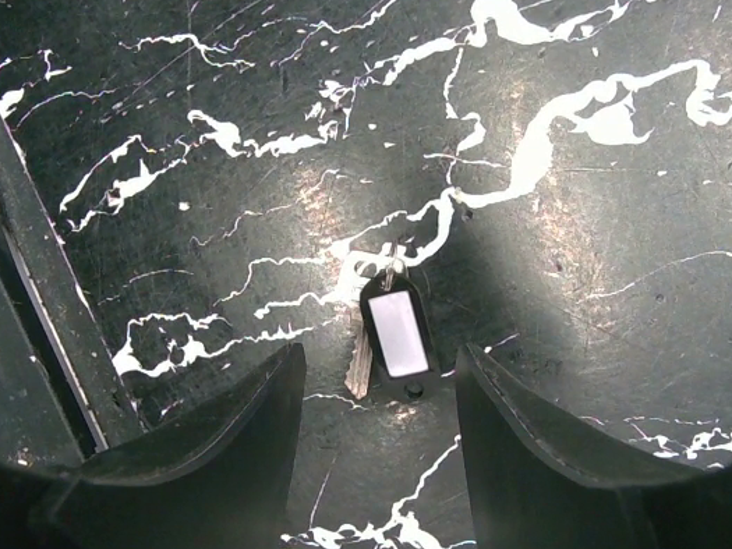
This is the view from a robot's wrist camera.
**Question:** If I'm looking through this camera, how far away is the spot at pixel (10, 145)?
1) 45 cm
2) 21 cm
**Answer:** 2

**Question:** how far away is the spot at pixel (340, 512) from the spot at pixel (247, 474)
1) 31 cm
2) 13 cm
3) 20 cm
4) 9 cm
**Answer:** 2

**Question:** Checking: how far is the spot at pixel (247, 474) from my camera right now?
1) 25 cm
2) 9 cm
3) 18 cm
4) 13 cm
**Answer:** 2

